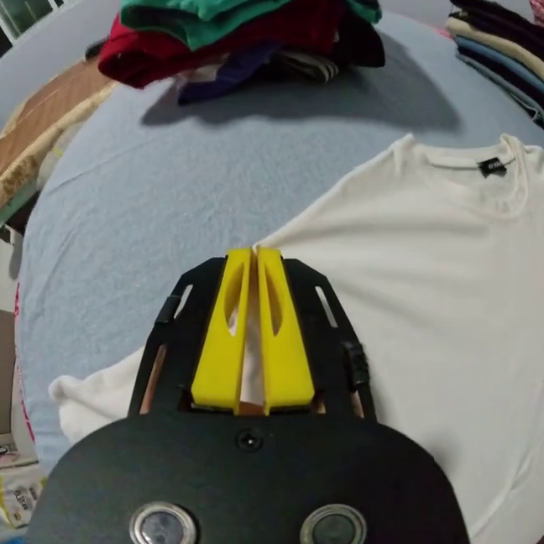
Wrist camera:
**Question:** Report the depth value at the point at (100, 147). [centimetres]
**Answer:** 25.6 centimetres.

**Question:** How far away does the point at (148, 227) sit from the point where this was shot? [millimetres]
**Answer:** 207 millimetres.

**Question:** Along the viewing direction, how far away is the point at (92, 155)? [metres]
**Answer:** 0.251 metres.

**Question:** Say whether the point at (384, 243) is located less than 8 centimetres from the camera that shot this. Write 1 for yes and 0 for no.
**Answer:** 0

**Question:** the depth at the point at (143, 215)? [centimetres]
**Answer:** 21.2 centimetres.

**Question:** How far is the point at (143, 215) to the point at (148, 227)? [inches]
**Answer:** 0.7 inches.

